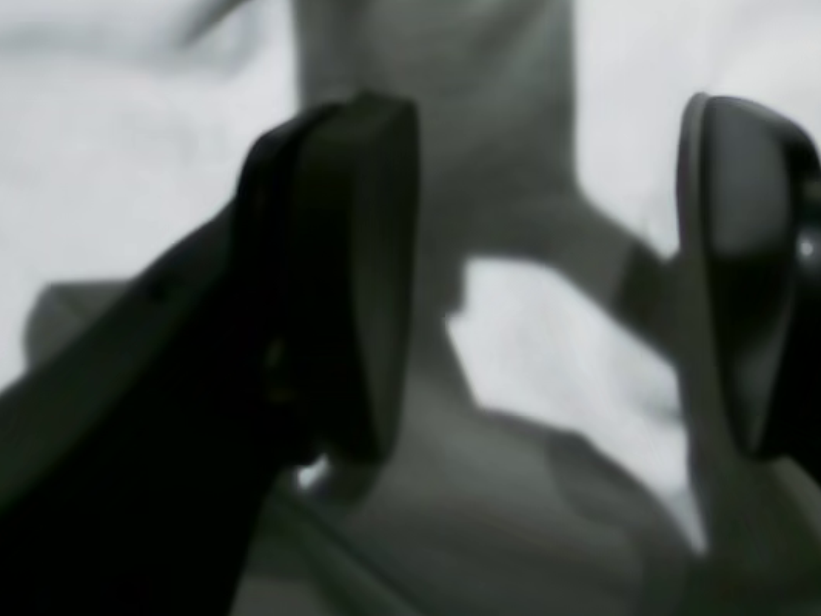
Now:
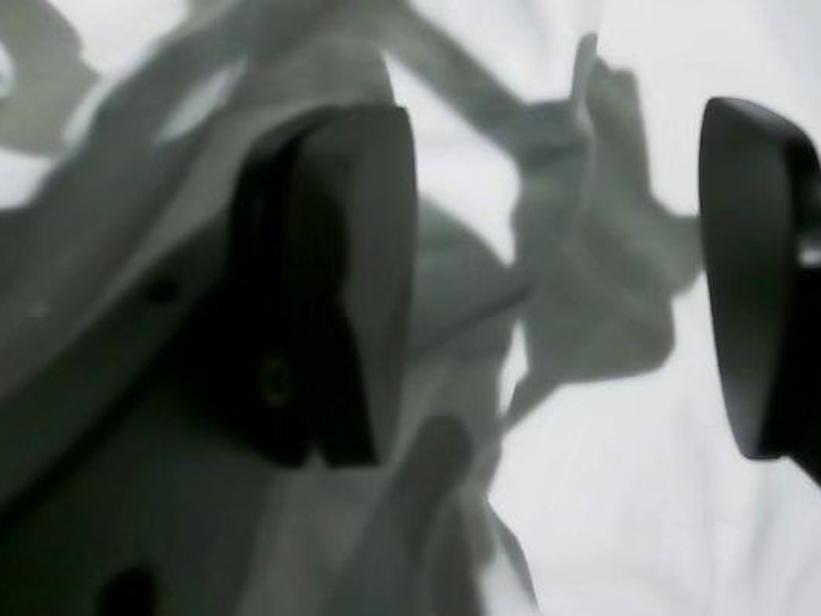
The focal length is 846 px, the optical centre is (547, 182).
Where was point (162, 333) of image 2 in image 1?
on the gripper
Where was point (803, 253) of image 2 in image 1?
on the gripper
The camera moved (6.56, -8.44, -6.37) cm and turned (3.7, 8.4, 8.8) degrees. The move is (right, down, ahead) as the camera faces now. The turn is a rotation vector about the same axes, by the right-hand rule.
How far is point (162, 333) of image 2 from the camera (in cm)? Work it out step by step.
In image 1: it moves with the camera, so can't triangulate
Estimated depth ~ 7.5 cm
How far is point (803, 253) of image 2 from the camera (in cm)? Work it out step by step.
In image 1: it moves with the camera, so can't triangulate
Estimated depth ~ 8.2 cm
